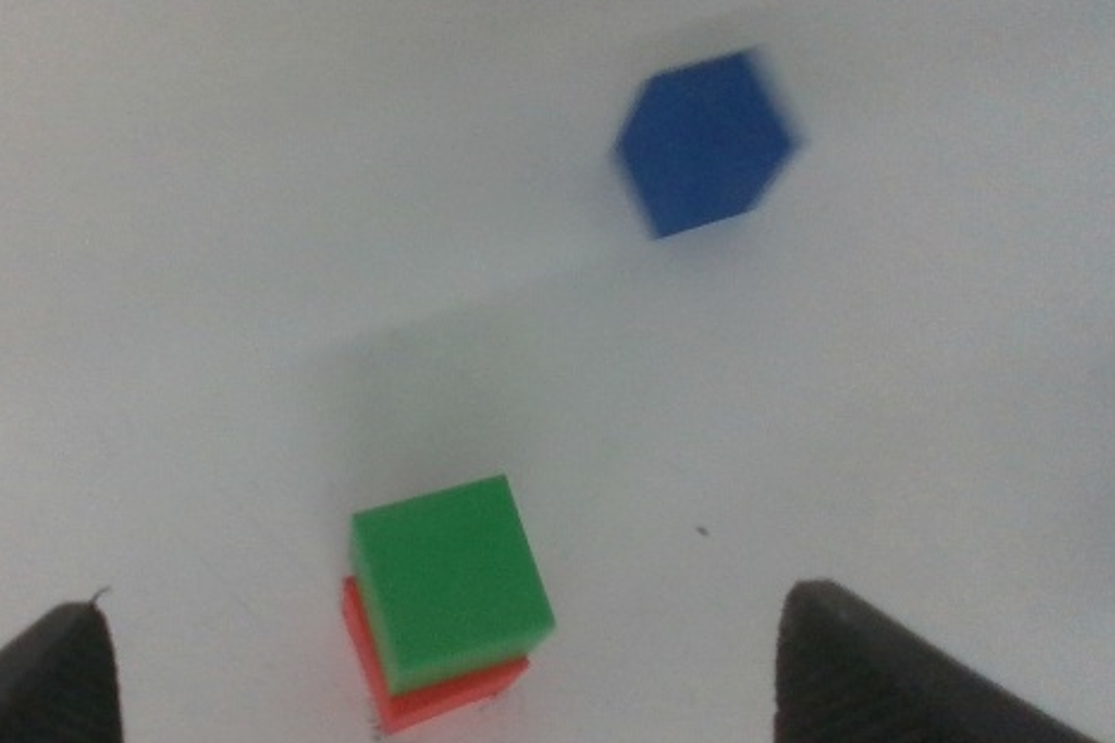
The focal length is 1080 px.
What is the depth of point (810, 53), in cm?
53.1
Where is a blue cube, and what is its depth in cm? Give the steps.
Location: (707, 142)
Edge pixels: (628, 175), (776, 109)
Span in the image = sqrt((776 - 628)**2 + (175 - 109)**2) = 162 px
True span ~ 6.8 cm
Distance = focal length * true span / span in the image = 1080 * 6.8 / 162 = 45.3 cm
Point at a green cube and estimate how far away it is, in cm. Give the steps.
Location: (452, 593)
Edge pixels: (366, 607), (530, 557)
Span in the image = sqrt((530 - 366)**2 + (607 - 557)**2) = 171 px
True span ~ 5.1 cm
Distance = focal length * true span / span in the image = 1080 * 5.1 / 171 = 32.2 cm
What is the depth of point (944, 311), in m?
0.481
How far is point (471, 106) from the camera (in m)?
0.513
